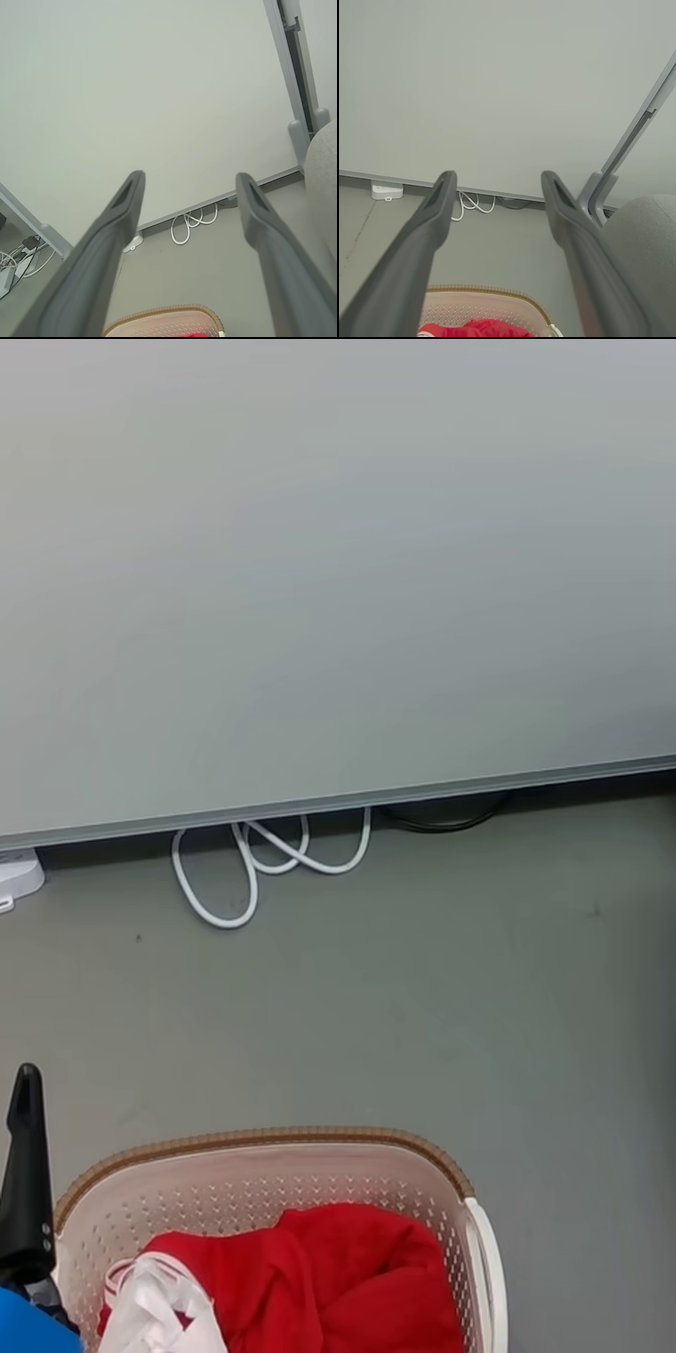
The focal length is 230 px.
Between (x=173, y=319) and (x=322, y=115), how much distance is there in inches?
26.25

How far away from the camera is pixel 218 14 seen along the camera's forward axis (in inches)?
20.71

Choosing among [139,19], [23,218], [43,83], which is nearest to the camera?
[139,19]

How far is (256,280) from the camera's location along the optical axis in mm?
575

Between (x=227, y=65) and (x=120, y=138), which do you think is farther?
(x=120, y=138)

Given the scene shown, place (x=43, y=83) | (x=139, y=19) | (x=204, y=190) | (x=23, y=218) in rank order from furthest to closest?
(x=23, y=218) → (x=204, y=190) → (x=43, y=83) → (x=139, y=19)

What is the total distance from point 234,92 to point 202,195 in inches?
14.37

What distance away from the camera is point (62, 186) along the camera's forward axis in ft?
2.672

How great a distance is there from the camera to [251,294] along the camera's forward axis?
1.811 ft

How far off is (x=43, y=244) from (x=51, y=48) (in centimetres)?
108.2

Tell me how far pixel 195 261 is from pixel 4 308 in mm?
911

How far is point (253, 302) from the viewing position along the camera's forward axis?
535mm

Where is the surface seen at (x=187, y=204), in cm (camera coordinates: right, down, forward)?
(6.9, 12.9, 82.4)

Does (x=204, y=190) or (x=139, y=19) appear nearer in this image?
(x=139, y=19)

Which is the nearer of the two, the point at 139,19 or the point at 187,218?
the point at 139,19

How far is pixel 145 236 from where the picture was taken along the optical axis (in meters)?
0.955

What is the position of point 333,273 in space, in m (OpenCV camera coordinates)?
(0.383, 0.246, 0.491)

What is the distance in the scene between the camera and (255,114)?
0.642m

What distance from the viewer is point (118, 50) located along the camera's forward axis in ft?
1.923

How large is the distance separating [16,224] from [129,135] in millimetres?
1612

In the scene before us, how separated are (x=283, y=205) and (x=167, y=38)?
60.9cm

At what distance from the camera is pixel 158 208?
2.757 ft

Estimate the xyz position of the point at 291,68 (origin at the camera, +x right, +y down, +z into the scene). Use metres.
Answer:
(0.326, -0.268, 0.574)
